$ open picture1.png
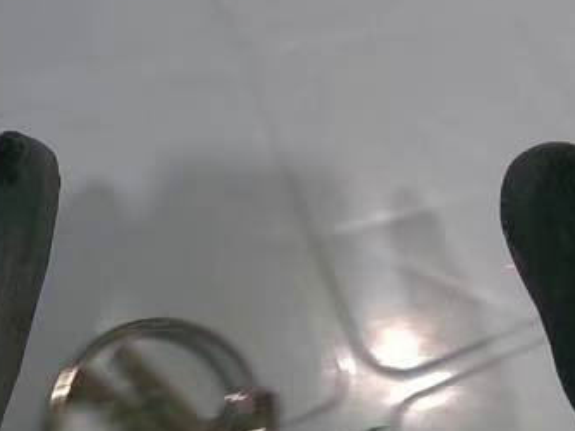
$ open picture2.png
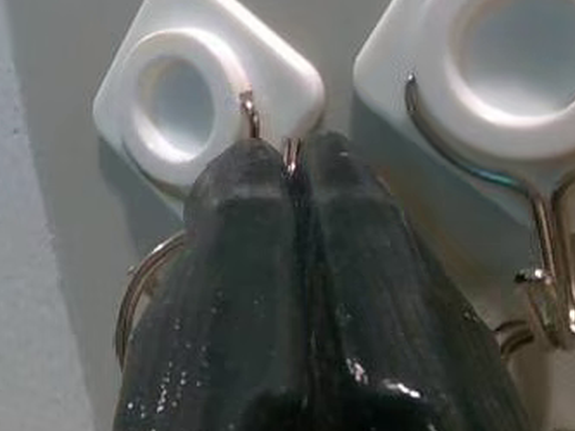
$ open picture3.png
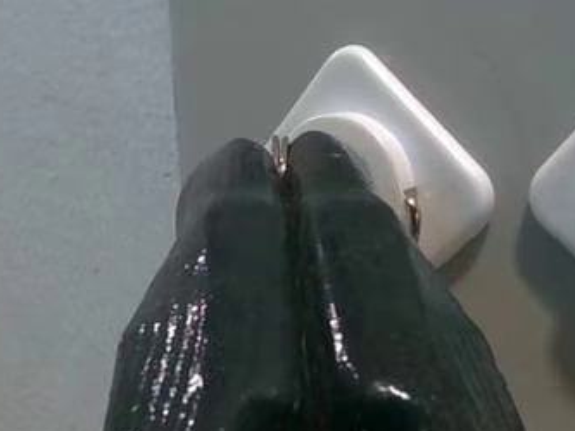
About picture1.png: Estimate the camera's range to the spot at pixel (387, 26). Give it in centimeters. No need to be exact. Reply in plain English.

The depth is 25 cm.

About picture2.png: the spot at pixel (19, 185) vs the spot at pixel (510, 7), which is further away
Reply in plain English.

The farther one is the spot at pixel (19, 185).

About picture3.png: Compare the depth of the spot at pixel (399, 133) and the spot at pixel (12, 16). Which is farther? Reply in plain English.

The spot at pixel (12, 16) sits farther back.

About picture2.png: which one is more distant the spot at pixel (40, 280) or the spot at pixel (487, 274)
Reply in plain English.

The spot at pixel (40, 280) is further away.

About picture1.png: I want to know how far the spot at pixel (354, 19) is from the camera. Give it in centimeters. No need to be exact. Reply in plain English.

25 cm from the camera.

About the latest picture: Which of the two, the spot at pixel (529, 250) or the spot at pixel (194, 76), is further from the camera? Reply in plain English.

That would be the spot at pixel (194, 76).

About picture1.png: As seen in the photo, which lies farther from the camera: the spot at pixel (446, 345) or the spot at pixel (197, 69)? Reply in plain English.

The more distant is the spot at pixel (197, 69).

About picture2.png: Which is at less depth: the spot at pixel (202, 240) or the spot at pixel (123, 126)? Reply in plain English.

The closer one is the spot at pixel (202, 240).

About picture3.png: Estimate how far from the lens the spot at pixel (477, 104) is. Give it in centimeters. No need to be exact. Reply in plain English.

Approximately 12 cm.

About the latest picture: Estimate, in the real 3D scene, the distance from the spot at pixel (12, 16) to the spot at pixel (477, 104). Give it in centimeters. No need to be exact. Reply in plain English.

roughly 15 cm

